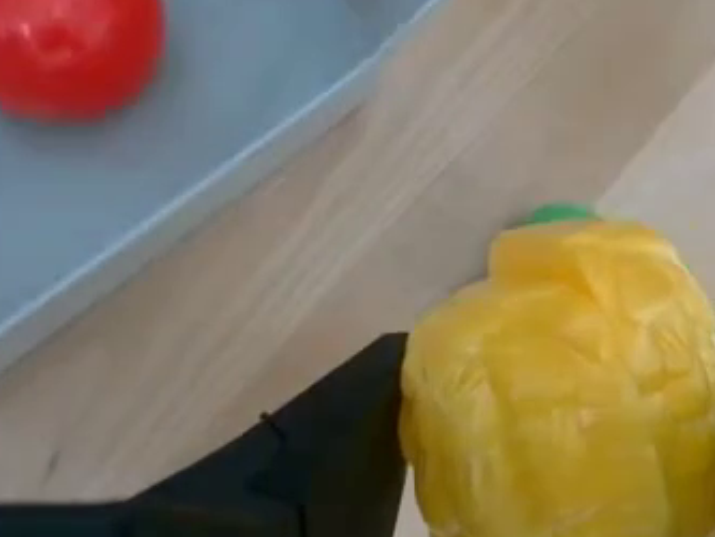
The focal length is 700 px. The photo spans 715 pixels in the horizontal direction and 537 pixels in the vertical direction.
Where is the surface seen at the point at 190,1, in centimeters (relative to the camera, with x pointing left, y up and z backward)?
(5.3, 8.7, -23.7)

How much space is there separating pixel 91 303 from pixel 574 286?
0.540 feet

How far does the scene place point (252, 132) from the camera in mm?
235

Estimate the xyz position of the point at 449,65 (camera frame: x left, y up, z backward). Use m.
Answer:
(-0.034, 0.074, -0.250)

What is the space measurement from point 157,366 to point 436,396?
0.153 metres

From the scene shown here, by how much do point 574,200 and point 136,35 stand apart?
15.3 cm

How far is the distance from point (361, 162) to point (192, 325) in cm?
7.6

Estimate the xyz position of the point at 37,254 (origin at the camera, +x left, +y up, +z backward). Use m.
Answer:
(0.091, 0.004, -0.223)

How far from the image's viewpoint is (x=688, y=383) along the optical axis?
0.274ft

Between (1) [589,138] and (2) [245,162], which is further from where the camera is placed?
(1) [589,138]

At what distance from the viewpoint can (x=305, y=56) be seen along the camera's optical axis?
240 millimetres

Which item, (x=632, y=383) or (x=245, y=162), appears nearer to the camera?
(x=632, y=383)

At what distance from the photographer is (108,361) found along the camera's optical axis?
8.77 inches

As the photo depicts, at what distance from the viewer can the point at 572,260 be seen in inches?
3.68

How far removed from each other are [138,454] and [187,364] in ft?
0.094

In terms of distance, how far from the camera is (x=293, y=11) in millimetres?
241

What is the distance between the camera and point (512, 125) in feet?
0.823

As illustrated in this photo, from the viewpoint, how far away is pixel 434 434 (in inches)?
3.48

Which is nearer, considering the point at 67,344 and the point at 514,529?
the point at 514,529

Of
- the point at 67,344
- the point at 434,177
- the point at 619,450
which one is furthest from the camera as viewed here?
the point at 434,177

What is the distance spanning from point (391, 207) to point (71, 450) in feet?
0.392

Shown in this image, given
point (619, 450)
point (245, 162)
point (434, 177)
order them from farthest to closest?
point (434, 177)
point (245, 162)
point (619, 450)

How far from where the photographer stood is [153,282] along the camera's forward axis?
0.228 metres
